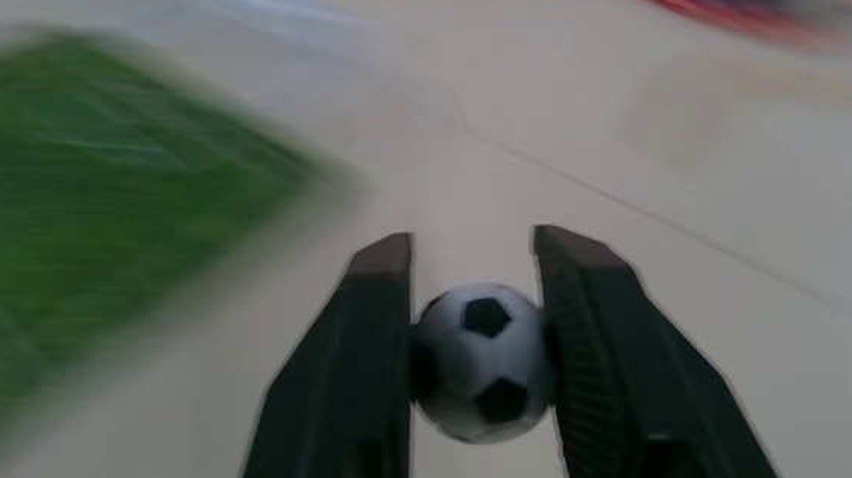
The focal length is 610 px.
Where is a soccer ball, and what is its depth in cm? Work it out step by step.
Pixel: (483, 358)
Edge pixels: (482, 283), (482, 443)
Size in pixels = 443 - 283 = 160 px
Physical size ≈ 2.1 cm
Distance = focal length · physical size / size in pixels = 610 · 2.1 / 160 = 8.0 cm
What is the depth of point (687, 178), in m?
0.228
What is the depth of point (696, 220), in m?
0.210
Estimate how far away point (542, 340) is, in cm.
8.0
